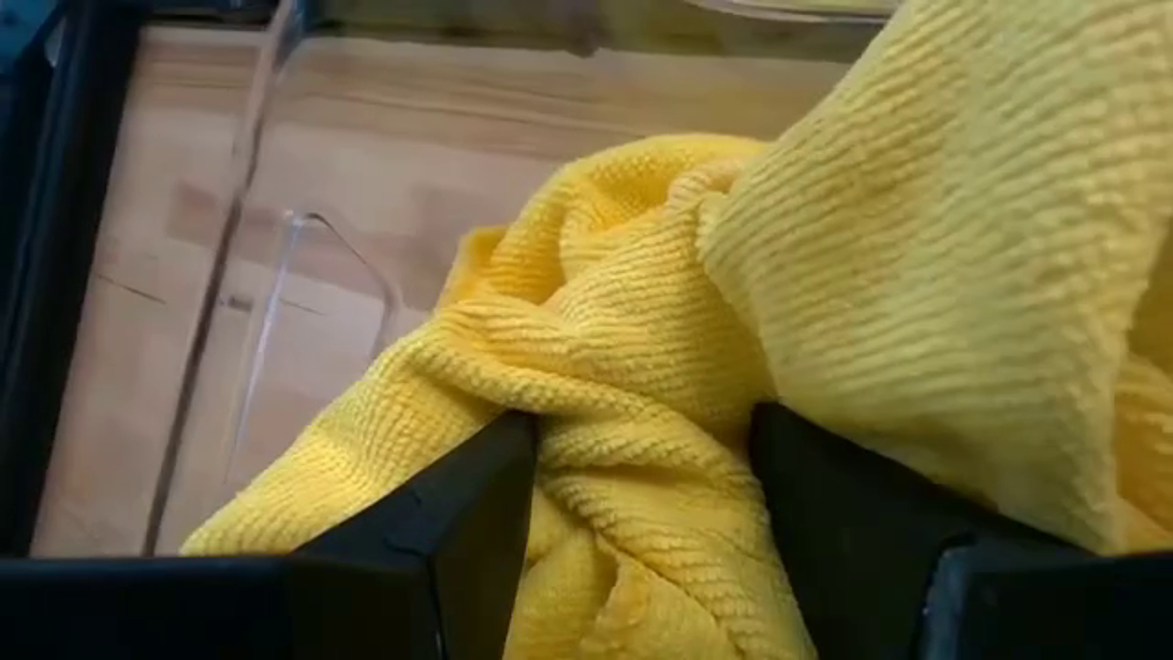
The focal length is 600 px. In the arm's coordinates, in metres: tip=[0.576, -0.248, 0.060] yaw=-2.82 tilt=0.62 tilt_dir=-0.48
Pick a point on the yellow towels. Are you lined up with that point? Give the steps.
Yellow towels: at (880, 296)
Where the gripper would land if lowered straight down: (654, 431)
Error right in the image: about 0.038 m
Error up in the image: about 0.020 m
Image right, in the arm's axes = (cos(yaw), sin(yaw)) = (cos(-2.82), sin(-2.82)) = (-0.949, -0.316)
Image up, in the arm's axes = (-sin(yaw), cos(yaw)) = (0.316, -0.949)
Move = error right * image right + error up * image up = 0.038 * (-0.949, -0.316) + 0.020 * (0.316, -0.949) = (-0.030, -0.031) m
New position = tip + move = (0.576, -0.248) + (-0.030, -0.031) = (0.546, -0.279) m
Length of the move = sqrt((-0.030)^2 + (-0.031)^2) = 0.043 m
Lined up (within 0.02 m)? 0.043 >= 0.02, so no
